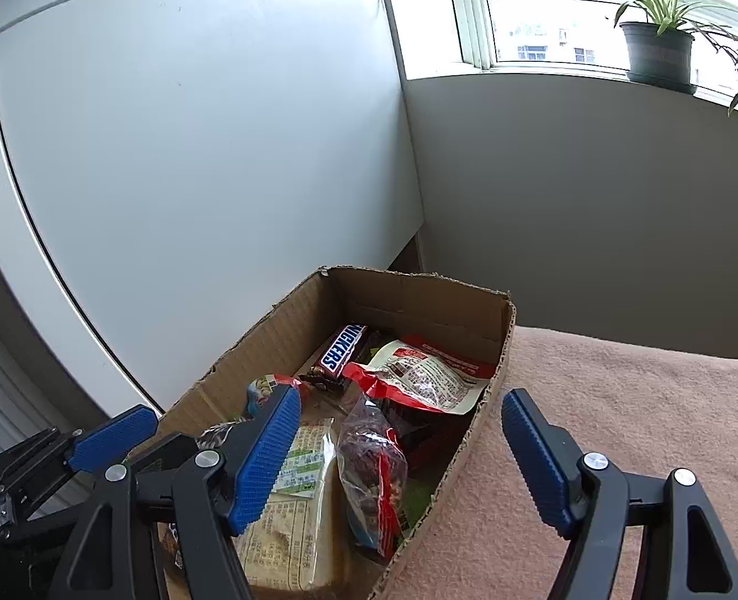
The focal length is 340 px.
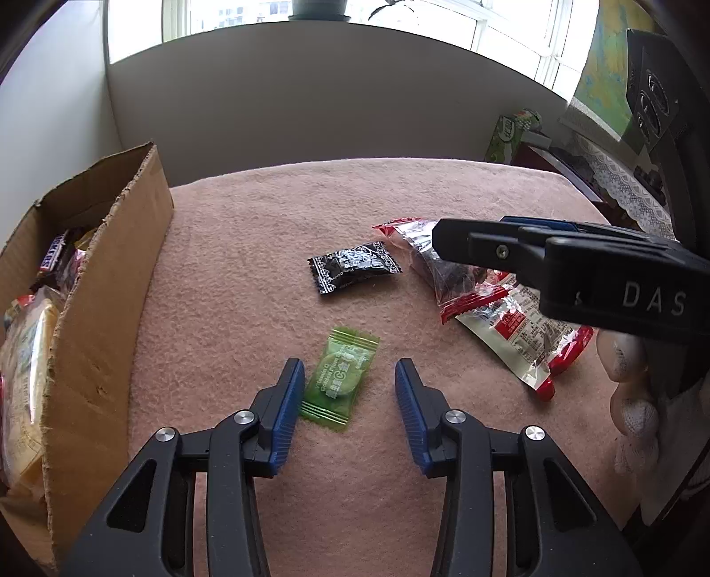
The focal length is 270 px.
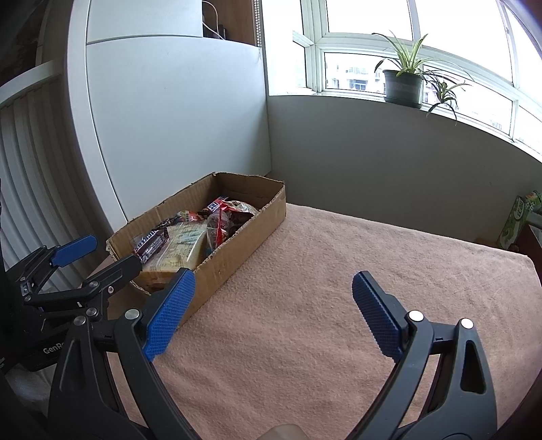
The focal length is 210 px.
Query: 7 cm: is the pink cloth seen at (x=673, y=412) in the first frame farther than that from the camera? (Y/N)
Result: Y
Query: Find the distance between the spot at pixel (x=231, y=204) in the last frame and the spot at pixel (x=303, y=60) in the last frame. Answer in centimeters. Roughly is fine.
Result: 128 cm
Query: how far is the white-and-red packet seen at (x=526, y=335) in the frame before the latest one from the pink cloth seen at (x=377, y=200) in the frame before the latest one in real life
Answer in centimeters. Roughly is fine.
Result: 15 cm
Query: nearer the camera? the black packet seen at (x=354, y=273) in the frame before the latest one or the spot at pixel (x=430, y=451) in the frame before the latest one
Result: The spot at pixel (x=430, y=451) in the frame before the latest one
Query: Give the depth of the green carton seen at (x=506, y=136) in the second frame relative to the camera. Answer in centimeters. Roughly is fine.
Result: 68 cm
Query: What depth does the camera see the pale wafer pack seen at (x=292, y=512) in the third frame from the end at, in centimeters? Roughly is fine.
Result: 14 cm
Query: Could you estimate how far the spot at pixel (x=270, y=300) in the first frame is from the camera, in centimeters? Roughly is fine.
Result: 38 cm
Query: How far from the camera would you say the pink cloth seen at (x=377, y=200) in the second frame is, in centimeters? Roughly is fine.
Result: 21 cm
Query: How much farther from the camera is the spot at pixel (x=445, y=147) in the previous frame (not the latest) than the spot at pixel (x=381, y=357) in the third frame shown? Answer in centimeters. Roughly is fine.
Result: 59 cm
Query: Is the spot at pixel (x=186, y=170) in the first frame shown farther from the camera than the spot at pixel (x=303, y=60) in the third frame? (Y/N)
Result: N
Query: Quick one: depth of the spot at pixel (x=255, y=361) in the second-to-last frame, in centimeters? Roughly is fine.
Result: 12 cm
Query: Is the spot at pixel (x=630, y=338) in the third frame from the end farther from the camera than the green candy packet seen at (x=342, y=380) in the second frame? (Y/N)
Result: Y
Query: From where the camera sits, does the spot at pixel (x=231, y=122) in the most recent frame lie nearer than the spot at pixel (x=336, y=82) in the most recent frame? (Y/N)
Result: Y
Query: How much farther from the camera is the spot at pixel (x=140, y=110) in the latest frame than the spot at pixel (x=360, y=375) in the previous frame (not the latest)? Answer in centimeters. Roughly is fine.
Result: 18 cm
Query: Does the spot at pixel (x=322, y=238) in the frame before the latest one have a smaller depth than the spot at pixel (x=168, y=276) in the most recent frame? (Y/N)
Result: Y
